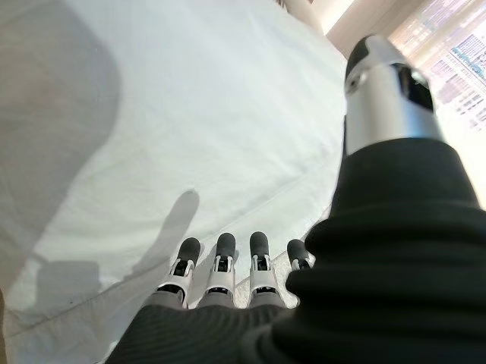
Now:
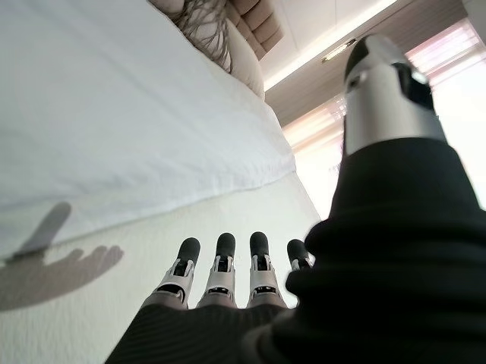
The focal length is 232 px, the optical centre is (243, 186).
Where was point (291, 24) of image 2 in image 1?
out of view
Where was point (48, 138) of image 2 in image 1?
[193, 66]
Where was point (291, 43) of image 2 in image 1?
out of view
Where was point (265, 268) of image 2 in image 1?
on the gripper
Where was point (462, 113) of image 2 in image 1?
out of view
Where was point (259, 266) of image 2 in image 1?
on the gripper
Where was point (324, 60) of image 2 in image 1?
out of view
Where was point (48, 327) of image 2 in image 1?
hidden
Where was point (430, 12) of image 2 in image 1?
out of view
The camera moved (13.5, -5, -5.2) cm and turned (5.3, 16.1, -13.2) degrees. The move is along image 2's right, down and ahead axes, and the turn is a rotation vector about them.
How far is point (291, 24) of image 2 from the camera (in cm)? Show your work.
In image 1: out of view, so can't triangulate
Depth by eye ≈ 179.5 cm
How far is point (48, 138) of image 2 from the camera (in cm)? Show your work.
In image 1: (193, 66)
Lens distortion: small
Corrected for the turn = (193, 66) rotated by (-5.3, -16.1, 13.2) degrees = (152, 67)
Parallax in x = 152 - 48 = 104 px
Pixels from centre = 152 - 243 = -91 px
Depth = (focal length * move right - pixels from centre * move ahead) / parallax = (232 * 13.5 - (-91) * (-5.2)) / 104 = (3132 - 473.2) / 104 = 2658.8 / 104 = 25.6 cm
